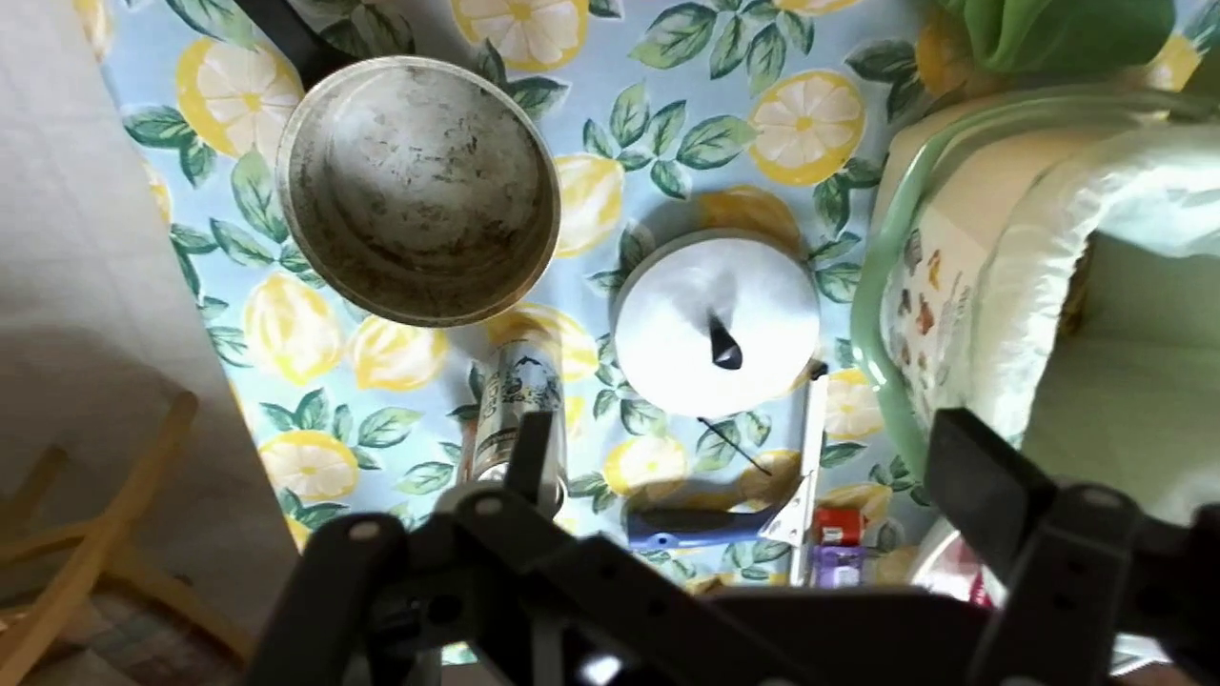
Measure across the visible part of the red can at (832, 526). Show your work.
Actual size ≈ 4.7 cm
Endpoints: (813, 526), (863, 528)
Size in the image = √((863 - 813)² + (528 - 526)²) = 50 px
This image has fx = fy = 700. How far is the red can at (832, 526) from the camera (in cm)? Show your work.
Distance from the camera = focal length · actual size / size in the image = 700 · 4.7 / 50 = 65.8 cm
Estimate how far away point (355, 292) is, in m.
0.437
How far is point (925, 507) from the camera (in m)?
0.660
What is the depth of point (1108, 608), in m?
0.084
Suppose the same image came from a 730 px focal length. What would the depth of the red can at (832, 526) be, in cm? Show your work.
Distance from the camera = focal length · actual size / size in the image = 730 · 4.7 / 50 = 68.6 cm
